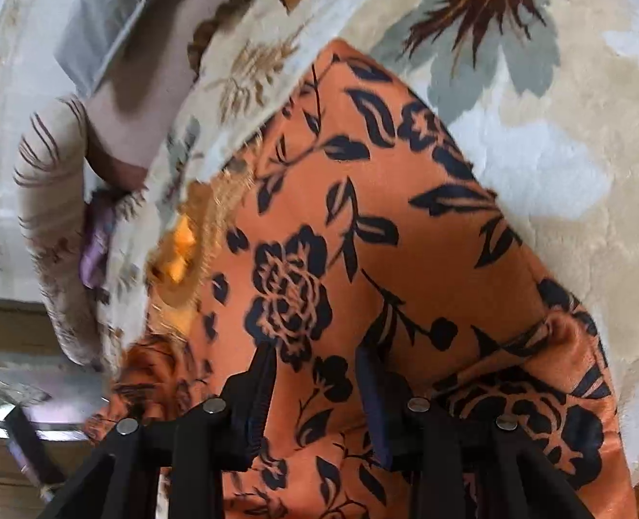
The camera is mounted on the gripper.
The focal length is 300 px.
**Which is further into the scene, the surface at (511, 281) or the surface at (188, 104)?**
the surface at (188, 104)

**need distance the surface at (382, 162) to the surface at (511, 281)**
roughly 7.4 centimeters

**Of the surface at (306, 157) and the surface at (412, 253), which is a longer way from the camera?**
the surface at (306, 157)

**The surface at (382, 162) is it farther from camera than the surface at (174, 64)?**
no

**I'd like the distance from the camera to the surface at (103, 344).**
roughly 65.1 centimeters

